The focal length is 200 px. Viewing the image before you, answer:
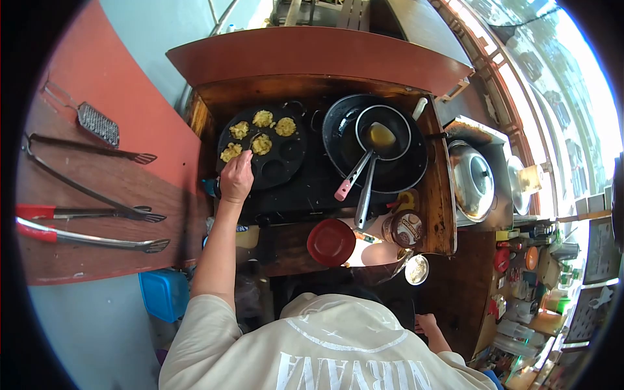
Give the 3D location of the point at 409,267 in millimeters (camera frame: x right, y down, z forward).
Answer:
(324, 247, 666)

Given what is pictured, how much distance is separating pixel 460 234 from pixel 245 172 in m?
0.988

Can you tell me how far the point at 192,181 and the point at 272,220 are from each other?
11.41 inches

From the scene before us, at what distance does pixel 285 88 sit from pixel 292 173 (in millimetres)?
278

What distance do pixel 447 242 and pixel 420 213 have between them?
0.177 metres

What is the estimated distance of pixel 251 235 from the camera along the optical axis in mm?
657

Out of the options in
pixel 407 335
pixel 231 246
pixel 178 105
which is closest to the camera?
pixel 407 335

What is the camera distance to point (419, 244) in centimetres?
67.8

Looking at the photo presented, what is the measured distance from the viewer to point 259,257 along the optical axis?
0.667 metres

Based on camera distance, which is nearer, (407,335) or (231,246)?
(407,335)

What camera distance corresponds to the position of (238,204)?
449 mm

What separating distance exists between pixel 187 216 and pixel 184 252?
10.5 cm

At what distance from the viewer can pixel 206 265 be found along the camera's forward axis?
0.361 m

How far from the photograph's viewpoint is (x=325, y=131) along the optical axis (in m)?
0.538

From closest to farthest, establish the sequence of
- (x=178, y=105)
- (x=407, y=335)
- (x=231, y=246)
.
(x=407, y=335) → (x=231, y=246) → (x=178, y=105)

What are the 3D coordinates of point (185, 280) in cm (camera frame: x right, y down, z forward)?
(-38.3, 22.1, 43.3)

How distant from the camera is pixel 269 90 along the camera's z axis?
0.558 meters

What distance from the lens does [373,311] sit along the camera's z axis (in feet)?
1.234

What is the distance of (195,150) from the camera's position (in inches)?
20.37

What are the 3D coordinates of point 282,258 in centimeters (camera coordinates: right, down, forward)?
(-13.8, 19.8, 66.9)

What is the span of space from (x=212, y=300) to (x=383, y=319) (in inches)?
13.38
